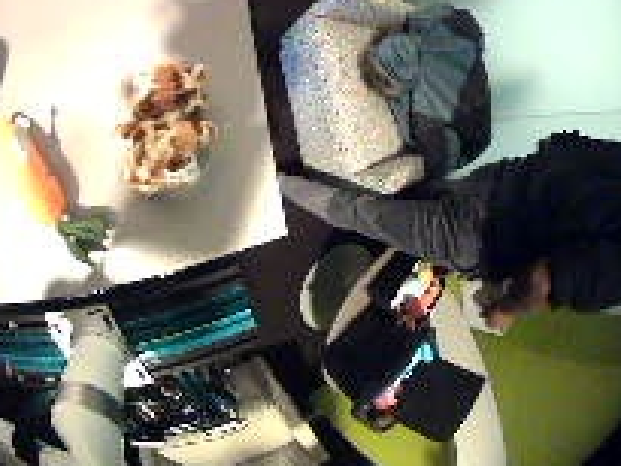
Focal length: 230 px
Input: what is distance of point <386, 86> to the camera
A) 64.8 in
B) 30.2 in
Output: B) 30.2 in
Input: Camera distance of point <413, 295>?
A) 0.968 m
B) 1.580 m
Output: A) 0.968 m
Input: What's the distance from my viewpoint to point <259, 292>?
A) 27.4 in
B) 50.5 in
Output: B) 50.5 in
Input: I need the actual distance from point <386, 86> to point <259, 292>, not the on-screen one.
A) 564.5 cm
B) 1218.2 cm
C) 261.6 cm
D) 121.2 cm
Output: D) 121.2 cm
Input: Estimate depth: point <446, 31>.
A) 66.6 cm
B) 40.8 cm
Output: A) 66.6 cm
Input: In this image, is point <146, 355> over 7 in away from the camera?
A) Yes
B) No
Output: A) Yes
